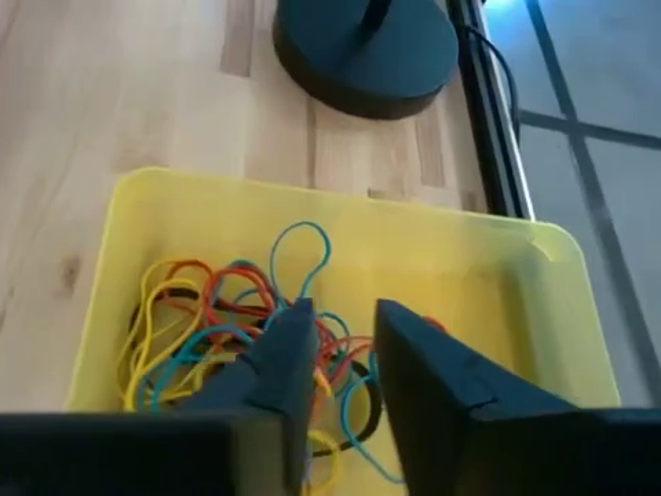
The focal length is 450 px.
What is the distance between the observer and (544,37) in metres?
1.972

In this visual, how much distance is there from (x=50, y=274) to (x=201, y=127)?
0.443ft

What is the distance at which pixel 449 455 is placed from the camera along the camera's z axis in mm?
67

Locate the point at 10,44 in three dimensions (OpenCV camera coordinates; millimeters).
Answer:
(-214, -136, 287)

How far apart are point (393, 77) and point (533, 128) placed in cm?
156.6

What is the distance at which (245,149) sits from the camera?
1.012 ft

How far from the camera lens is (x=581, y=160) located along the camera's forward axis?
1700mm

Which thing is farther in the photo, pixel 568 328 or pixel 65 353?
pixel 568 328

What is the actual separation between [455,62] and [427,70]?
0.031m

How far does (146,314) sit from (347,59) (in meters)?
0.230

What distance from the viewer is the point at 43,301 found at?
0.233m

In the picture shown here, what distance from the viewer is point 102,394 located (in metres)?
0.195

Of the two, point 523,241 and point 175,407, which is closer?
point 175,407

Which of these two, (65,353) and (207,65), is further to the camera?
(207,65)

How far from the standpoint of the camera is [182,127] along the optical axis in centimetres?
30.0

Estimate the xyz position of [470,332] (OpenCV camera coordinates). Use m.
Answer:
(0.092, 0.056, 0.301)

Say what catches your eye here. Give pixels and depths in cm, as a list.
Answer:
- bin (559, 298): 27.6 cm

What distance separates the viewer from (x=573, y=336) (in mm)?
262
